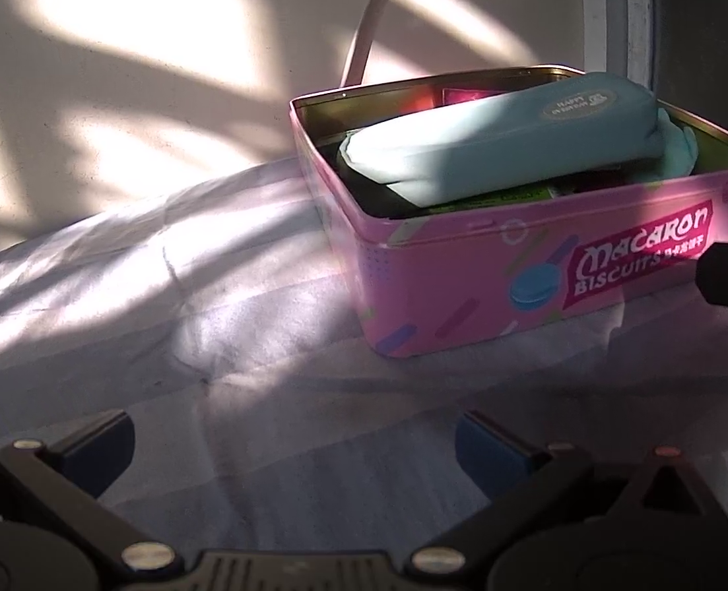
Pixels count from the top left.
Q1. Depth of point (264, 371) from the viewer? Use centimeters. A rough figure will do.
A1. approx. 23cm

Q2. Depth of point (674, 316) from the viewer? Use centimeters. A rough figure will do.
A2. approx. 23cm

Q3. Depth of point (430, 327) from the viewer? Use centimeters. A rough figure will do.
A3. approx. 22cm

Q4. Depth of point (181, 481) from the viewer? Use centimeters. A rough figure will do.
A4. approx. 18cm

